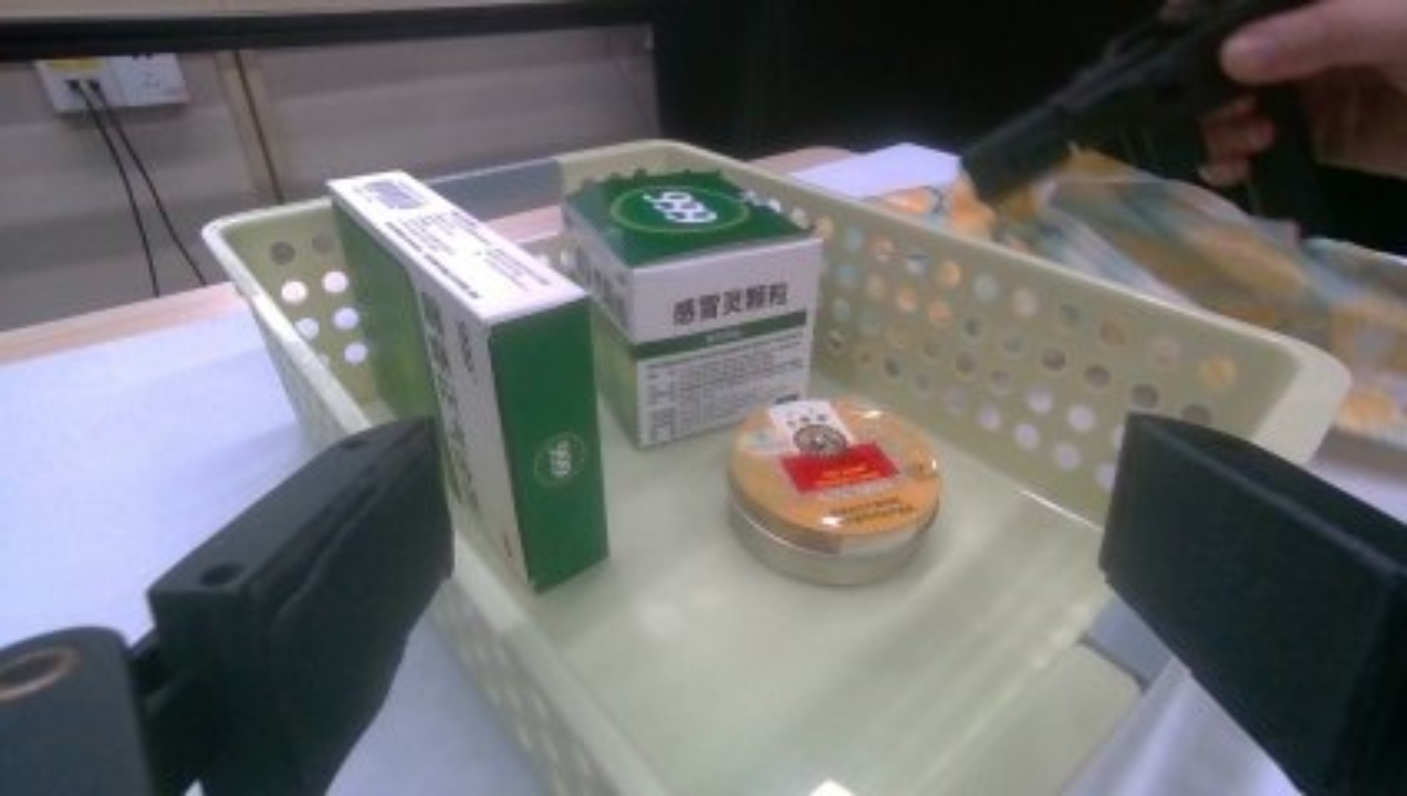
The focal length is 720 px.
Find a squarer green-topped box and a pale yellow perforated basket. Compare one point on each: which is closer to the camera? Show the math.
Squarer green-topped box: at (695, 260), depth ≈ 24.8 cm
Pale yellow perforated basket: at (691, 674), depth ≈ 19.8 cm
Depths: 19.8 < 24.8
Closer to the camera: pale yellow perforated basket
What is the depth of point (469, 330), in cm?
18.0
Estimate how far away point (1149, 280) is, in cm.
29.7
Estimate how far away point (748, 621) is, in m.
0.213
